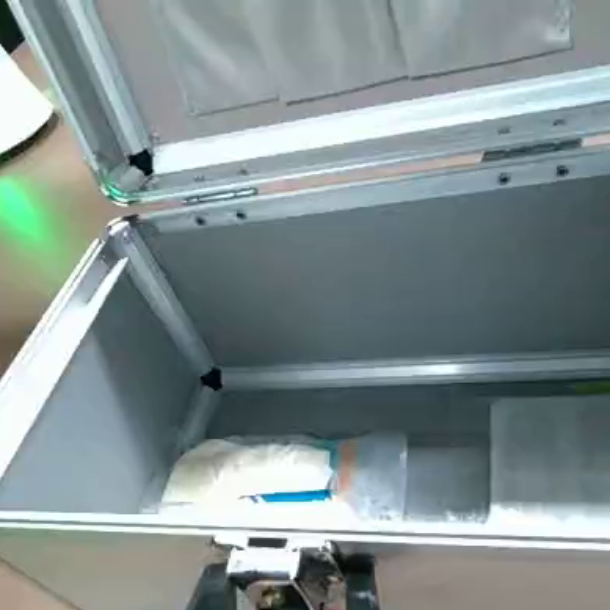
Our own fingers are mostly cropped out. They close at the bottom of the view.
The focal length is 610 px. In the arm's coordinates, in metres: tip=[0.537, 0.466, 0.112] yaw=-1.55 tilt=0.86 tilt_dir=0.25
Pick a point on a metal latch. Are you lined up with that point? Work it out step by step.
Metal latch: pixel (279, 560)
Where the gripper would land if lowered vertically: (293, 591)
Gap right in the image ≈ 0.003 m
Gap up in the image ≈ 0.000 m
Image right, in the arm's axes = (cos(yaw), sin(yaw)) = (cos(-1.55), sin(-1.55)) = (0.021, -1.000)
Image up, in the arm's axes = (-sin(yaw), cos(yaw)) = (1.000, 0.021)
Move = gap right * image right + gap up * image up = 0.003 * (0.021, -1.000) + 0.000 * (1.000, 0.021) = (0.000, -0.003) m
New position = tip + move = (0.537, 0.466) + (0.000, -0.003) = (0.537, 0.463) m
Length of the move = sqrt(0.000^2 + (-0.003)^2) = 0.003 m
Lined up (within 0.02 m)? 0.003 < 0.02, so yes
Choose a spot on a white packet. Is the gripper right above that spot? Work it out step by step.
White packet: pixel (248, 469)
Where the gripper would land if lowered vertically: (293, 591)
Gap right in the image ≈ -0.054 m
Gap up in the image ≈ 0.099 m
Image right, in the arm's axes = (cos(yaw), sin(yaw)) = (cos(-1.55), sin(-1.55)) = (0.021, -1.000)
Image up, in the arm's axes = (-sin(yaw), cos(yaw)) = (1.000, 0.021)
Move = gap right * image right + gap up * image up = -0.054 * (0.021, -1.000) + 0.099 * (1.000, 0.021) = (0.098, 0.056) m
New position = tip + move = (0.537, 0.466) + (0.098, 0.056) = (0.635, 0.522) m
Length of the move = sqrt(0.098^2 + 0.056^2) = 0.113 m
Lined up (within 0.02 m)? 0.113 >= 0.02, so no
